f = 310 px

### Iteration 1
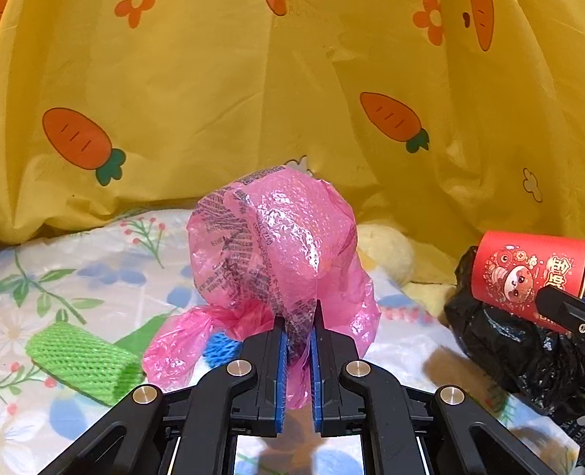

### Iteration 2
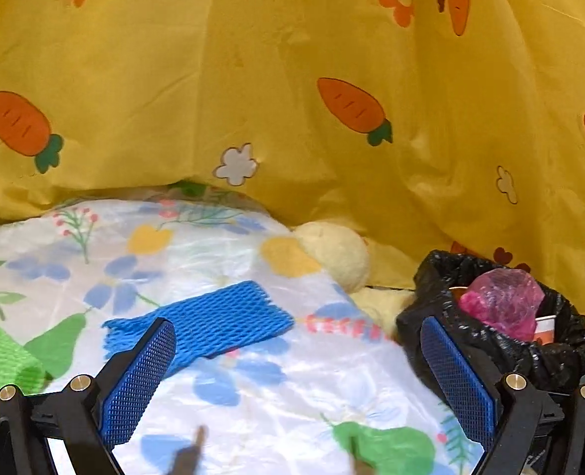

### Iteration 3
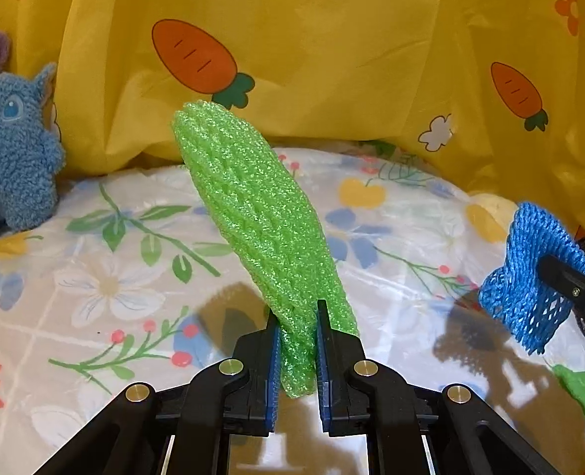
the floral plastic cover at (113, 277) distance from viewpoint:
23.3 cm
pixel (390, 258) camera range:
29.9 cm
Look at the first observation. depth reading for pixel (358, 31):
42.1 cm
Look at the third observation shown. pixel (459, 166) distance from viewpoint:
48.6 cm
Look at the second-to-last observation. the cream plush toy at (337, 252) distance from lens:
43.0 cm
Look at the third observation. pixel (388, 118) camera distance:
37.3 cm
